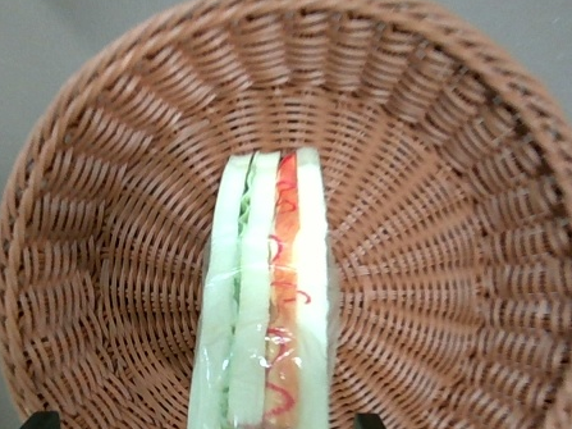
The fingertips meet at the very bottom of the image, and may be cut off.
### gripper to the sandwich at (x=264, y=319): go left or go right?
right

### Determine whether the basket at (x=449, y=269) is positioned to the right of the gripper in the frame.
yep

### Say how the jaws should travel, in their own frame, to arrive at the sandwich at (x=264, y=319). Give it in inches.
right by 0.7in, then up by 1.0in, then forward by 1.2in

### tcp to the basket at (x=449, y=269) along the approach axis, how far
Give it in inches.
4.4in

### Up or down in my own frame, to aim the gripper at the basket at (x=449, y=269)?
up

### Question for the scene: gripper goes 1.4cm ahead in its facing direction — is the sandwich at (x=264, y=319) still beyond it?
yep

